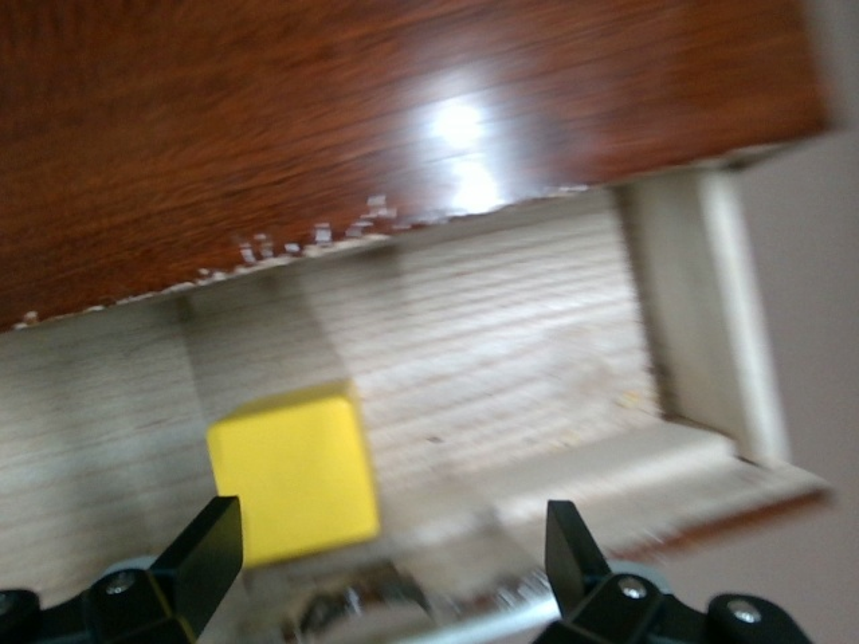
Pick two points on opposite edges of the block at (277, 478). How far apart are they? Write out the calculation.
Physical size ≈ 4.8 cm
Edges: (219, 493), (370, 455)
Size in the image = √((370 - 219)² + (493 - 455)²) = 156 px
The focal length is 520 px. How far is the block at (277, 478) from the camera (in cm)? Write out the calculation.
Distance = focal length · physical size / size in the image = 520 · 4.8 / 156 = 16.0 cm
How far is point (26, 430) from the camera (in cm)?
20.8
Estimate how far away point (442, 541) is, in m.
0.193
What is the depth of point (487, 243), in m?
0.230
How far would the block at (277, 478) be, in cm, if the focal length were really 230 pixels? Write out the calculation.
Distance = focal length · physical size / size in the image = 230 · 4.8 / 156 = 7.1 cm
